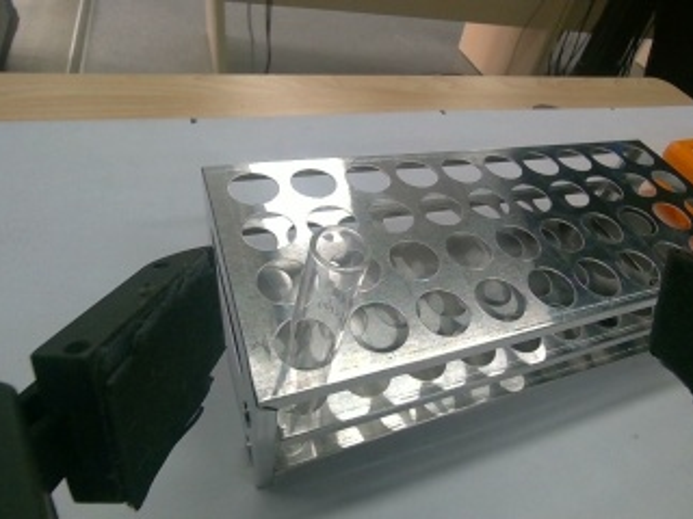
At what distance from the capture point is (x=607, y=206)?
0.680ft

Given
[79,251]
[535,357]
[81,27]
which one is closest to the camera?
[535,357]

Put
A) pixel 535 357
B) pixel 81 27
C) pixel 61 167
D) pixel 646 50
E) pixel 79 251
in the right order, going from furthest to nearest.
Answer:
pixel 81 27
pixel 646 50
pixel 61 167
pixel 79 251
pixel 535 357

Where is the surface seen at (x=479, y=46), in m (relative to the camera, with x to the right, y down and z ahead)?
(0.590, -0.943, 2.026)

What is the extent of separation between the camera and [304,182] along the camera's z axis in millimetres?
193

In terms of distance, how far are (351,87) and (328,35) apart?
185.9cm

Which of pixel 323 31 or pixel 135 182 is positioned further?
pixel 323 31

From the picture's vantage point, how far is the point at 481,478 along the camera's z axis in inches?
7.54

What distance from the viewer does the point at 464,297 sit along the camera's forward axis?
16.0cm

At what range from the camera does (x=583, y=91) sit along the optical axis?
51.7cm

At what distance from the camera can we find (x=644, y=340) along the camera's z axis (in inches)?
9.00

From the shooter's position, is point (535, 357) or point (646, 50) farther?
point (646, 50)

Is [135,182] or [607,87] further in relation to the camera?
[607,87]

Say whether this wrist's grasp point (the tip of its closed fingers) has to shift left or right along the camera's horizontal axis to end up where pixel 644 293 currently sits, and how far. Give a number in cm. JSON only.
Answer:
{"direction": "right", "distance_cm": 9.8}

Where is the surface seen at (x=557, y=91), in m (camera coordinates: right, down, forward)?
(0.237, -0.188, 0.507)

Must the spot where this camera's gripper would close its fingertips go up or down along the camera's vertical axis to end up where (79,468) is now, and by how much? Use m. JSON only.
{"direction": "down", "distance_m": 0.026}

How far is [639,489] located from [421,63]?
2.111 meters

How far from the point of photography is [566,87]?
1.707 feet

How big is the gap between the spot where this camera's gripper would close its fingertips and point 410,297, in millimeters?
48

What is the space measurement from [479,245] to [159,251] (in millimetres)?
166

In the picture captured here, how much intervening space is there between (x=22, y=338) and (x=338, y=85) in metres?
0.331

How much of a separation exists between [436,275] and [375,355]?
0.131 ft

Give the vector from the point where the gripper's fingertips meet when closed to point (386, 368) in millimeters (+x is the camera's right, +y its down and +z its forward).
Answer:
(-7, 31, 30)

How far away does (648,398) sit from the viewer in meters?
0.227

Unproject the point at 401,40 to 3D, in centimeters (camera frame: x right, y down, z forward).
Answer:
(26.4, -103.6, 219.4)

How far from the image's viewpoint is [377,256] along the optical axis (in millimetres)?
167
